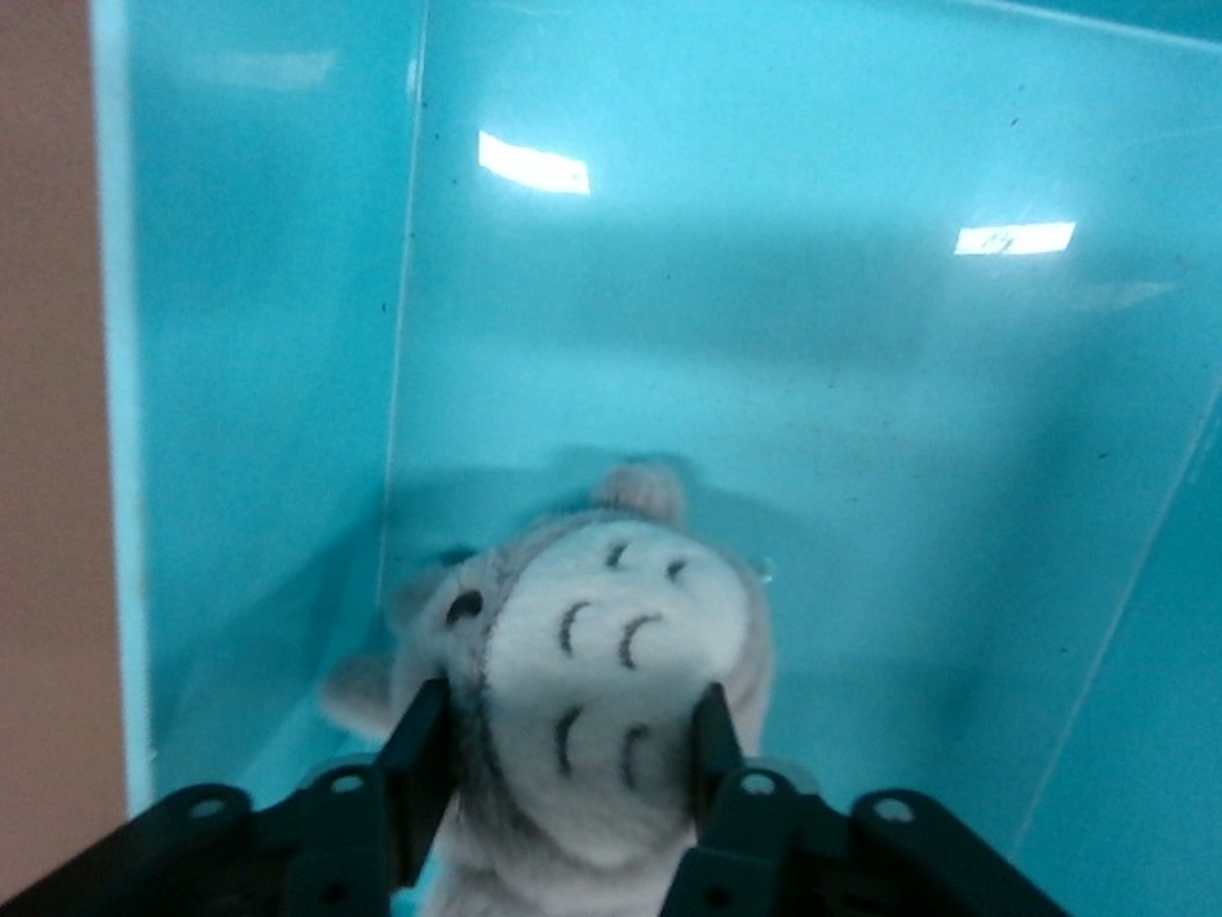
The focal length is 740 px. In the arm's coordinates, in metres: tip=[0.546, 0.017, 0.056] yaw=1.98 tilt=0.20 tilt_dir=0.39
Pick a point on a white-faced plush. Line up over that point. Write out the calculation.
White-faced plush: at (579, 639)
Spot straight below the gripper: (570, 746)
Offset right in the picture ~ 0.003 m
Offset up in the picture ~ 0.029 m
Picture right, in the arm's axes = (cos(yaw), sin(yaw)) = (cos(1.98), sin(1.98)) = (-0.398, 0.917)
Picture up, in the arm's axes = (-sin(yaw), cos(yaw)) = (-0.917, -0.398)
Move = offset right * picture right + offset up * picture up = 0.003 * (-0.398, 0.917) + 0.029 * (-0.917, -0.398) = (-0.028, -0.009) m
Goal = tip + move = (0.546, 0.017) + (-0.028, -0.009) = (0.518, 0.008) m
Length of the move = sqrt((-0.028)**2 + (-0.009)**2) = 0.029 m
Lined up to begin with (within 0.02 m)? 0.029 >= 0.02, so no
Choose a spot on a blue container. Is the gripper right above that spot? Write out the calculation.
Blue container: at (867, 258)
Spot straight below the gripper: (570, 746)
Offset right in the picture ~ 0.076 m
Offset up in the picture ~ 0.102 m
Picture right, in the arm's axes = (cos(yaw), sin(yaw)) = (cos(1.98), sin(1.98)) = (-0.398, 0.917)
Picture up, in the arm's axes = (-sin(yaw), cos(yaw)) = (-0.917, -0.398)
Move = offset right * picture right + offset up * picture up = 0.076 * (-0.398, 0.917) + 0.102 * (-0.917, -0.398) = (-0.124, 0.029) m
Goal = tip + move = (0.546, 0.017) + (-0.124, 0.029) = (0.422, 0.046) m
Length of the move = sqrt((-0.124)**2 + 0.029**2) = 0.127 m
Lined up (within 0.02 m)? 0.127 >= 0.02, so no
